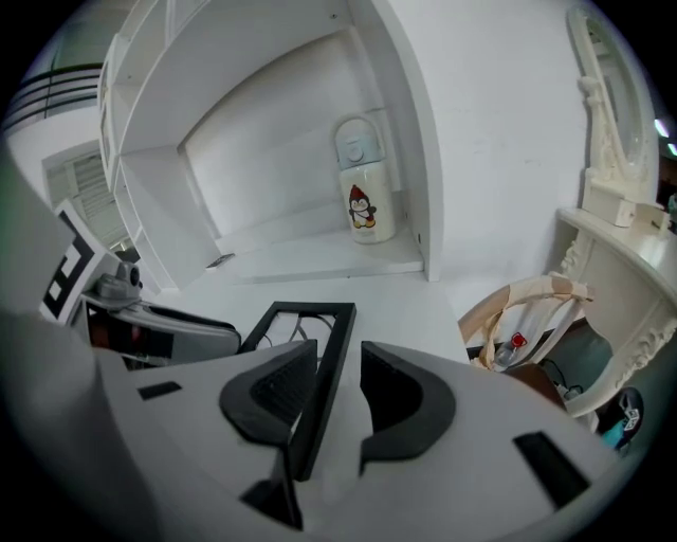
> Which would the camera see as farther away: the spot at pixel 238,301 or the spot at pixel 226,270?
The spot at pixel 226,270
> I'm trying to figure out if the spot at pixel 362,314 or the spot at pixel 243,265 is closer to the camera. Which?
The spot at pixel 362,314
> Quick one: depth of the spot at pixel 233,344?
0.121 metres
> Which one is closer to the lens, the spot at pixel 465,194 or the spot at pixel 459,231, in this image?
The spot at pixel 465,194
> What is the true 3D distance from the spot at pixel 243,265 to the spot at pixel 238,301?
0.165 metres
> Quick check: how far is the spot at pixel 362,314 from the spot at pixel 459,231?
0.364 metres
